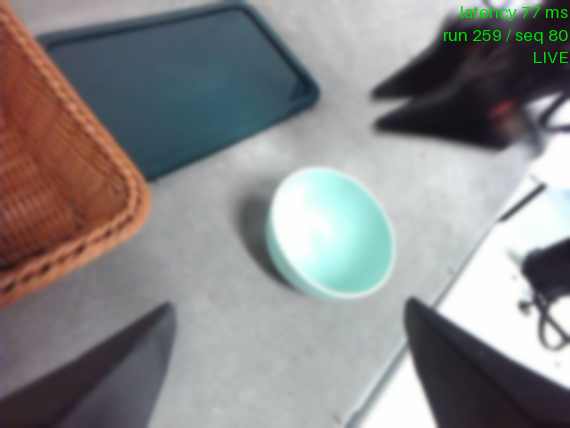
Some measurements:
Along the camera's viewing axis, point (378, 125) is 290 mm out.
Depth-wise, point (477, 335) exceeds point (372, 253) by 63 mm.
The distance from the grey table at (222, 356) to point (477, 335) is 281 mm.
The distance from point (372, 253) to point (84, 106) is 261 mm.
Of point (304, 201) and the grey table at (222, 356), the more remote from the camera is point (304, 201).
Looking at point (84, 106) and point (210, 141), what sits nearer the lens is point (84, 106).
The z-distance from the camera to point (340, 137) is 482 mm.
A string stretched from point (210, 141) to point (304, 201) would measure 109 mm.
